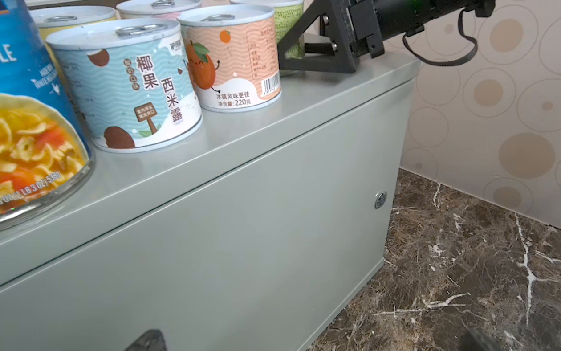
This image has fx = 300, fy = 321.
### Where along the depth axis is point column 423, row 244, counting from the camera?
56.2 centimeters

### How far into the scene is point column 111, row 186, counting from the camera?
17.5 centimeters

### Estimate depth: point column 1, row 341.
16.5 centimeters

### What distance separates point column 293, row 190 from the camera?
27.4 centimeters

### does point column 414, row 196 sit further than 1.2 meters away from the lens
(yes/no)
No

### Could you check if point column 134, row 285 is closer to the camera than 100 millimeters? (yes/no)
No

